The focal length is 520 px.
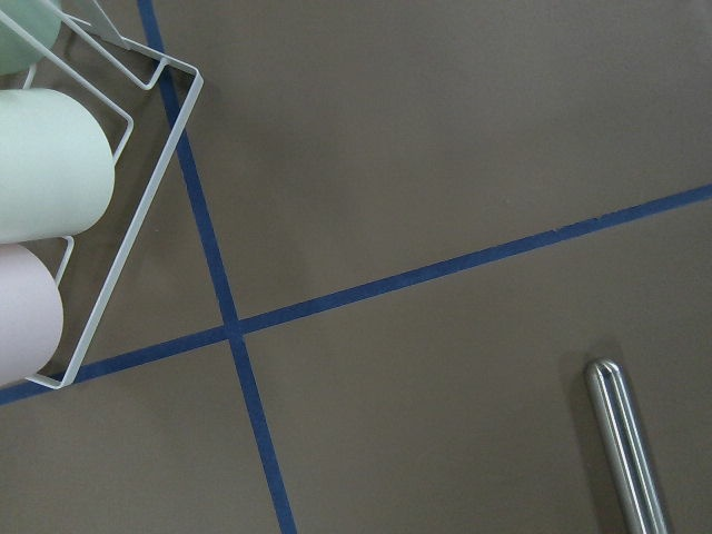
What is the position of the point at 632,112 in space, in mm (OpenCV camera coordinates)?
(200, -114, 375)

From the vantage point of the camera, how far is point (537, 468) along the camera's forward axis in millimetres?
354

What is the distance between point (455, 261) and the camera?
36.0cm

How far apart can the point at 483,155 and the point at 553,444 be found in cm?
20.7

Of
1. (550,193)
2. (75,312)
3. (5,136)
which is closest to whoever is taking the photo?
(5,136)

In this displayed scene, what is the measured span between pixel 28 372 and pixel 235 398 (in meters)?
0.128

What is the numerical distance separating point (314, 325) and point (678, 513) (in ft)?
0.935

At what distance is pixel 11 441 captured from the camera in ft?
1.094

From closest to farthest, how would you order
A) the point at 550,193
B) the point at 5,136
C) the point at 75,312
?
the point at 5,136 < the point at 75,312 < the point at 550,193

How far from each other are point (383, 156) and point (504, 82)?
0.103 m

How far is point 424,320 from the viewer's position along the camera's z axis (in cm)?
35.6

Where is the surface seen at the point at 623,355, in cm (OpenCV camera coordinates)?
(18.7, 6.0, 36.3)

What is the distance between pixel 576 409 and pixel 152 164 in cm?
33.6

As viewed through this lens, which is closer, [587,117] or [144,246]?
[144,246]

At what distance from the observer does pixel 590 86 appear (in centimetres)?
37.4

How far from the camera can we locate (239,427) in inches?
13.51

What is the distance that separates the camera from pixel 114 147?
348 millimetres

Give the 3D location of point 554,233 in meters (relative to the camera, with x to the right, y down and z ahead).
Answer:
(0.140, -0.026, 0.366)

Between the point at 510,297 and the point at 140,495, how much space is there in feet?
0.917

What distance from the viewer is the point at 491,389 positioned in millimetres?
355

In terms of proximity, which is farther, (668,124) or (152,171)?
(668,124)

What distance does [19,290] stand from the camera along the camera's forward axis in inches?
9.25

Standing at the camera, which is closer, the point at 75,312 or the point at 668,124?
the point at 75,312
